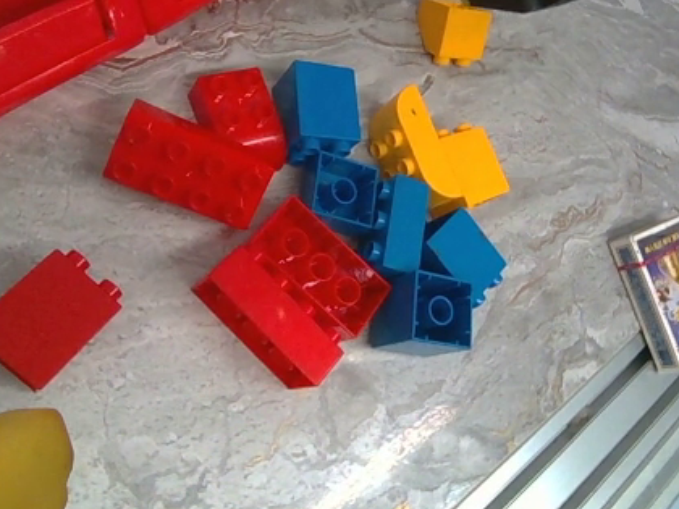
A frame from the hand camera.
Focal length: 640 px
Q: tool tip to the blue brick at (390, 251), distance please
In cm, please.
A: 20.1 cm away.
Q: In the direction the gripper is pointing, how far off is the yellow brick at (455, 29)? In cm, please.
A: 30.7 cm.
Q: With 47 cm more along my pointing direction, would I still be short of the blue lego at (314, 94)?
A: Nope
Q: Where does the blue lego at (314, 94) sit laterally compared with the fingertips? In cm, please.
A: Close to 3.2 cm to the left.
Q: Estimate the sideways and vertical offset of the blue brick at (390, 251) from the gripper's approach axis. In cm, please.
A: Move 0.4 cm to the right and 7.4 cm down.
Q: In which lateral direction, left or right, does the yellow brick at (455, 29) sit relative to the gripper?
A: Looks like right.
